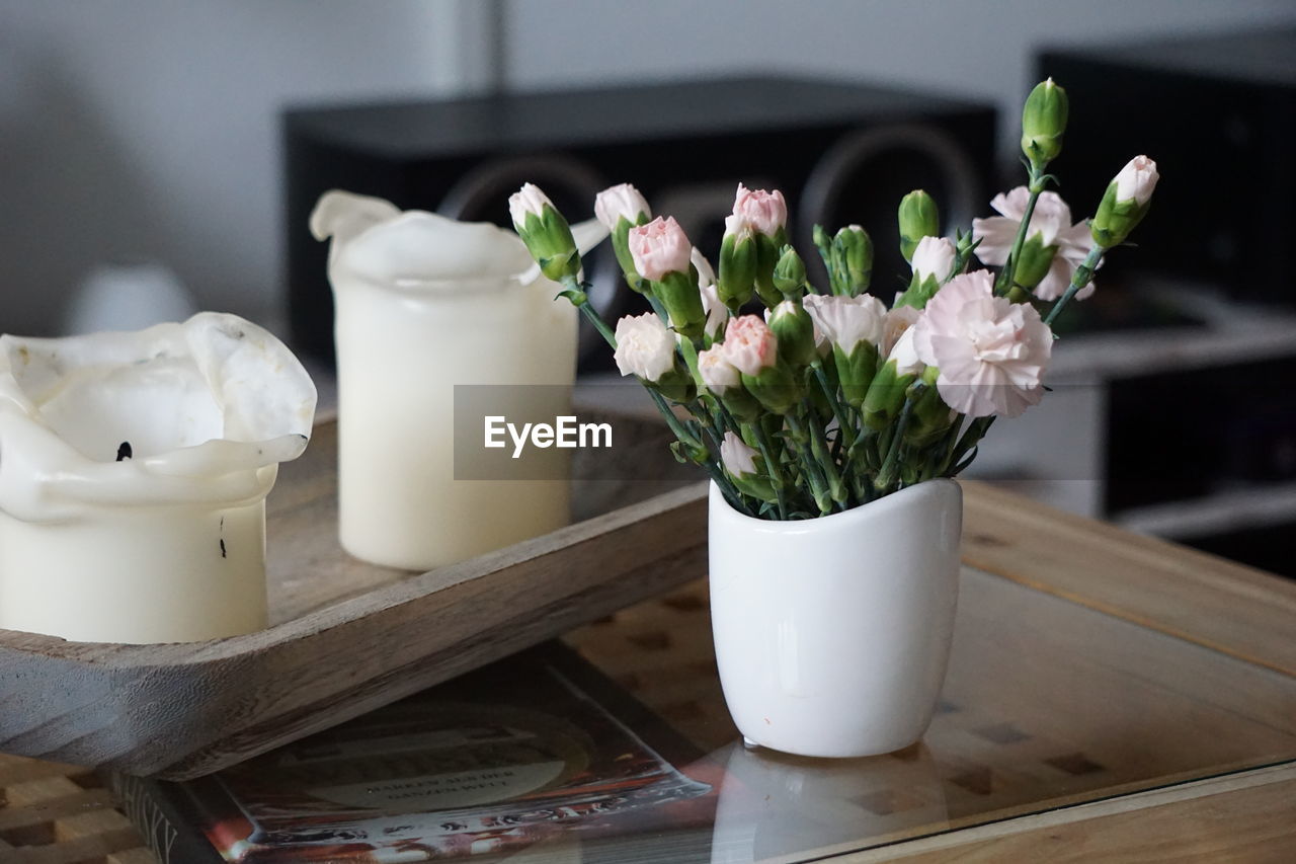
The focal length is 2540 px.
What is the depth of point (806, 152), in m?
1.662
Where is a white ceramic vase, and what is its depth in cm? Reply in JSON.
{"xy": [836, 620], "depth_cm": 79.7}
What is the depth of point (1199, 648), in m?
0.939
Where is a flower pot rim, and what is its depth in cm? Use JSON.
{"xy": [838, 517], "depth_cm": 78.7}
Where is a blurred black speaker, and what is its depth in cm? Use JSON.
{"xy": [642, 151], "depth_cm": 161.5}
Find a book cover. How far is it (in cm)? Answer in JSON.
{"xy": [452, 779], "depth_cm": 82.2}
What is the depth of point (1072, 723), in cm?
86.9
